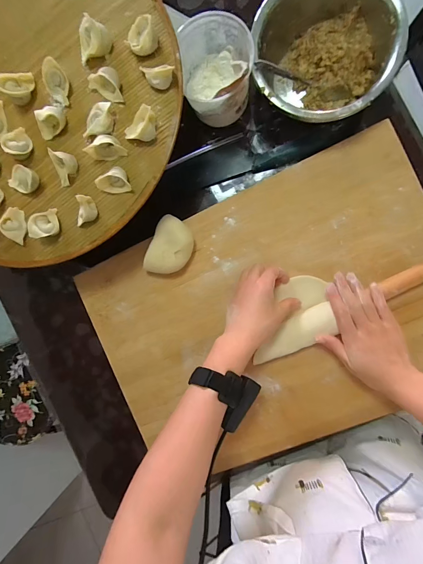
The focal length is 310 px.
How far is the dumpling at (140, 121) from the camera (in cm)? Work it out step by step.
Opposite edges: (143, 103), (143, 142)
Real size ~ 5.0 cm
Size in pixels = 142 - 103 = 39 px
Distance = focal length * real size / size in pixels = 310 * 5.0 / 39 = 39.7 cm
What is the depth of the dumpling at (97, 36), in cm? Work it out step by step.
Opposite edges: (85, 13), (89, 61)
Real size ~ 6.2 cm
Size in pixels = sqrt((89 - 85)**2 + (61 - 13)**2) = 48 px
Distance = focal length * real size / size in pixels = 310 * 6.2 / 48 = 40.0 cm
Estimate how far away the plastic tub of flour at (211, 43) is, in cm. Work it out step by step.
Opposite edges: (209, 11), (225, 127)
Real size ~ 17.2 cm
Size in pixels = sqrt((225 - 209)**2 + (127 - 11)**2) = 117 px
Distance = focal length * real size / size in pixels = 310 * 17.2 / 117 = 45.6 cm
